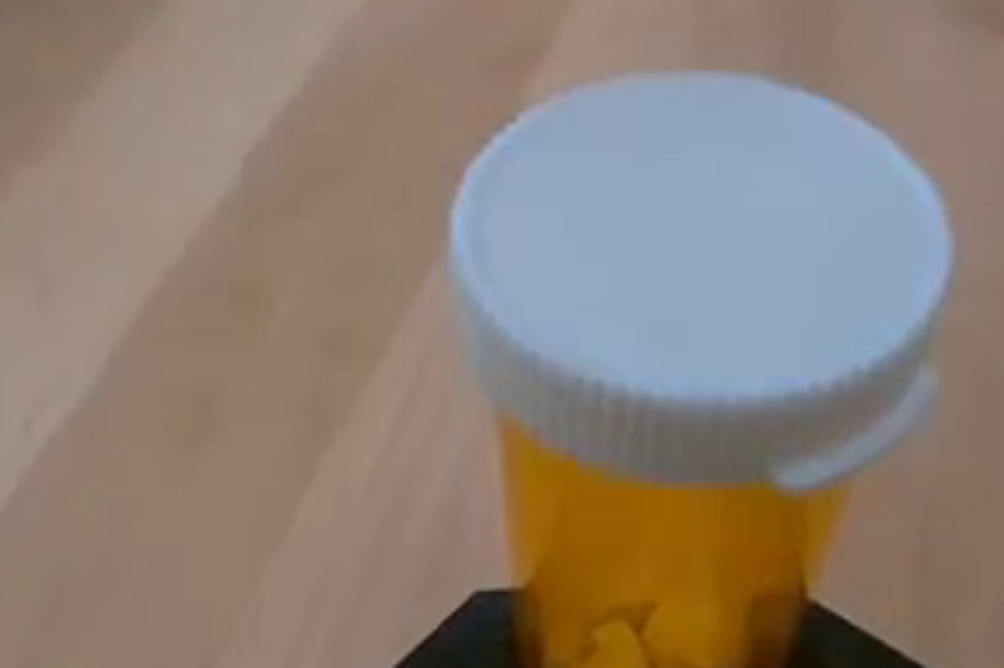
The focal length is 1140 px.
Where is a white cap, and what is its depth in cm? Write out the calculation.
Location: (697, 222)
Endpoints: (458, 271), (944, 287)
Apparent size = sqrt((944 - 458)^2 + (287 - 271)^2) = 486 px
True size ≈ 2.4 cm
Depth = focal length * true size / apparent size = 1140 * 2.4 / 486 = 5.6 cm
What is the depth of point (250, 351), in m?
0.200
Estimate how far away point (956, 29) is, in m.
0.240
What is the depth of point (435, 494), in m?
0.179
